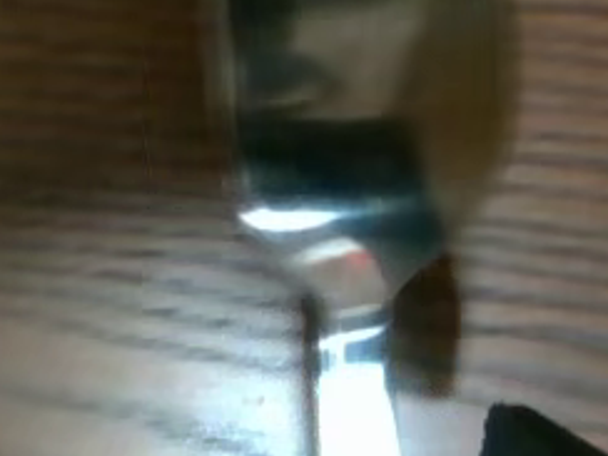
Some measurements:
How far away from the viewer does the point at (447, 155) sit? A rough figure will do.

3 in

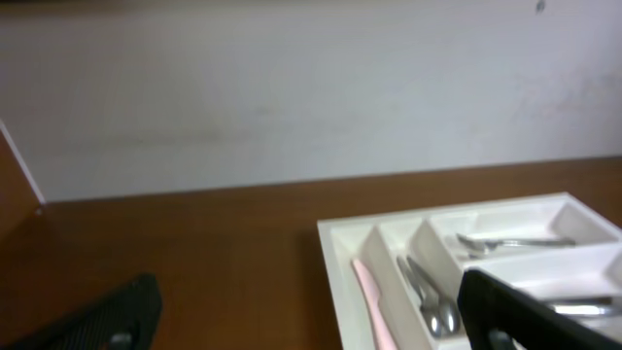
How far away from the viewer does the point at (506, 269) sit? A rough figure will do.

17 in

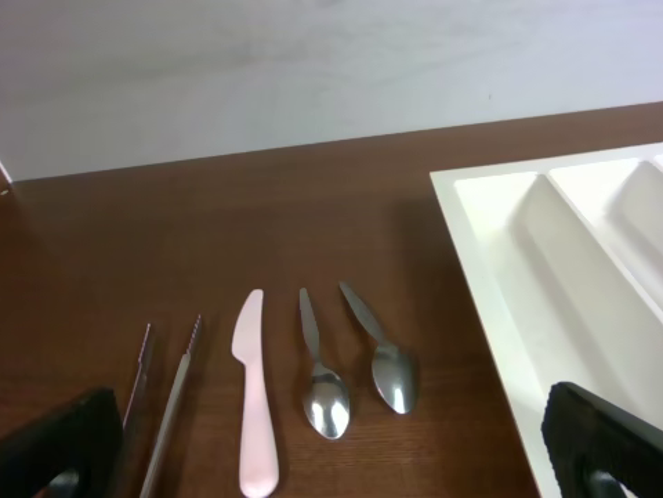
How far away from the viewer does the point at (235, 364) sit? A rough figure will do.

13 in

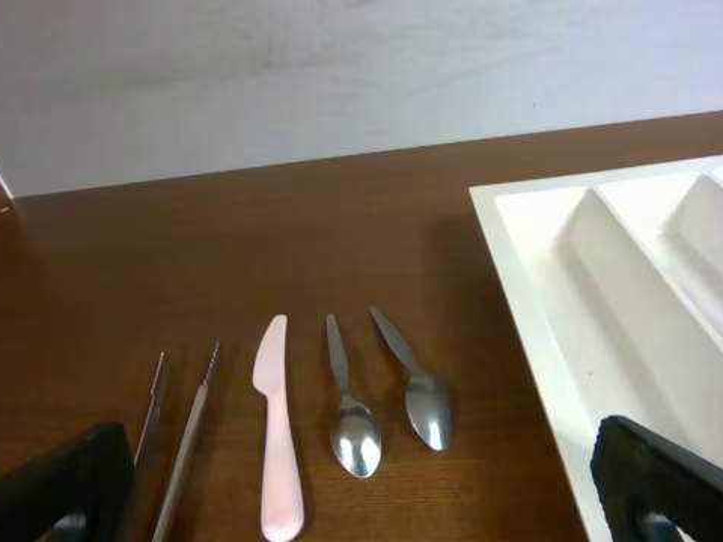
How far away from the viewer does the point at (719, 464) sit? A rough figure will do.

9 in

